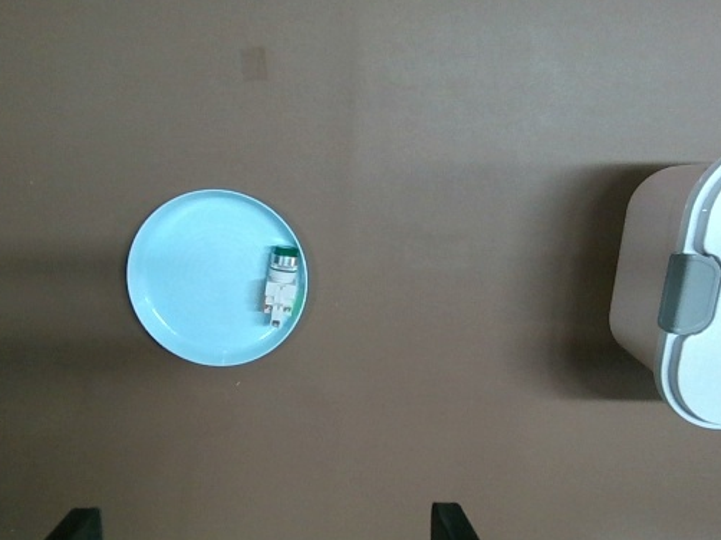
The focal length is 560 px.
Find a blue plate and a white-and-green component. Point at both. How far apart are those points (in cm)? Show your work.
Blue plate: at (185, 280), depth ≈ 58.4 cm
White-and-green component: at (280, 285), depth ≈ 55.5 cm
Difference across the image ≈ 10.1 cm
Depth difference = 58.4 - 55.5 = 2.9 cm
Distance = √(difference across the image² + depth difference²) = √(10.1² + 2.9²) = 10.5 cm
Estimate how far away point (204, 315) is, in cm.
59.4
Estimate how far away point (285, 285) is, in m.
0.555
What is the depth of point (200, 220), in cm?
56.8
